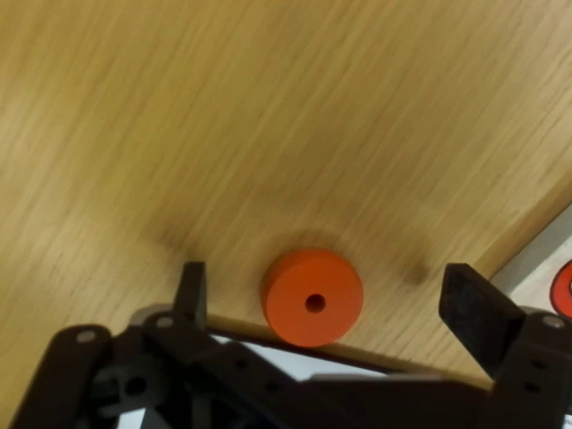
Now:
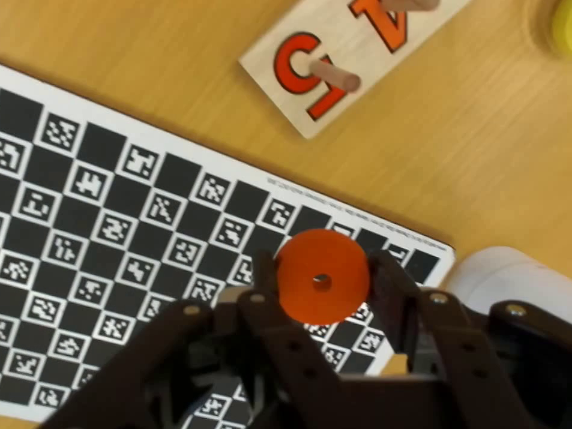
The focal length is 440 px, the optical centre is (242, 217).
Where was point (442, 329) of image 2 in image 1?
on the gripper
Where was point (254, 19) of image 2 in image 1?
[513, 238]
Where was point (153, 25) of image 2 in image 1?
[391, 262]
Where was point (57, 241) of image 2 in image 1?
out of view
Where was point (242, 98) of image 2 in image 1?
hidden
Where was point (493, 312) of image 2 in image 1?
on the gripper
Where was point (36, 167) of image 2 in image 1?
out of view
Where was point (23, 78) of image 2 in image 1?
hidden
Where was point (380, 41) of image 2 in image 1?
out of view
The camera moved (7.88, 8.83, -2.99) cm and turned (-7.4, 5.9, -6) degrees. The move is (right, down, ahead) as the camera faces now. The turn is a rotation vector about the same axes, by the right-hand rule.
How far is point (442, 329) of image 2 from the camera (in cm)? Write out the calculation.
Same point in image 1: it moves with the camera, so can't triangulate
Depth by eye: about 10.5 cm
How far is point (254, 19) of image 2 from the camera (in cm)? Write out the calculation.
Same point in image 1: (513, 238)
Lens distortion: small
With the camera's turn undone = (513, 238) rotated by (7.4, -5.9, 6) degrees = (453, 206)
Parallax in x = 453 - 254 = 199 px
Pixels from centre = 453 - 242 = 211 px
Depth = (focal length * move right - pixels from centre * move ahead) / parallax = (440 * 7.88 - 211 * (-2.99)) / 199 = (3467.2 - (-630.89)) / 199 = 4098.09 / 199 = 20.6 cm
